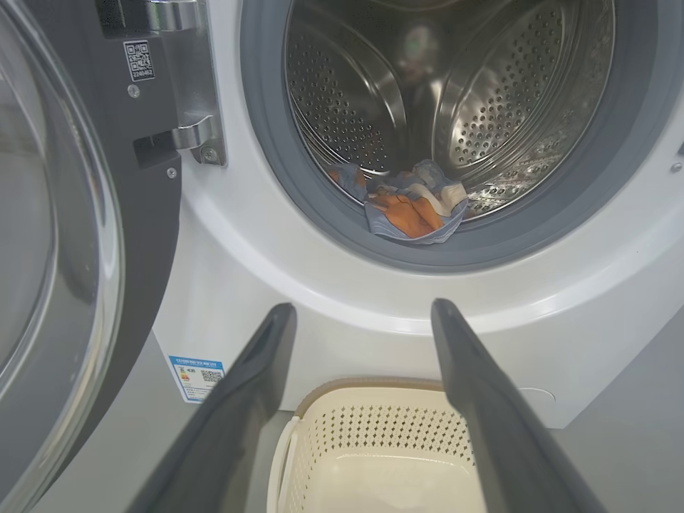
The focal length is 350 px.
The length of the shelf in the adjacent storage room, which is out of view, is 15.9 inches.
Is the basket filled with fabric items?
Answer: No, it appears empty.
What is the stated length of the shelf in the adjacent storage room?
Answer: The stated length of the shelf is 15.9 inches.
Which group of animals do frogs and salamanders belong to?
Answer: Frogs and salamanders are amphibians.
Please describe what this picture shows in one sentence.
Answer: A two-fingered gripper is positioned in front of an open white front-loading washing machine with a few fabric items at the edge of its drum and a cream basket below.
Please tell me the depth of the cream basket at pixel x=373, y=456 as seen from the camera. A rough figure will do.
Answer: 46 centimeters.
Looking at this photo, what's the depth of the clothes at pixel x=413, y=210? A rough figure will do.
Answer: 36 centimeters.
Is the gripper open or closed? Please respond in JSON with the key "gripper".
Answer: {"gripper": "open"}
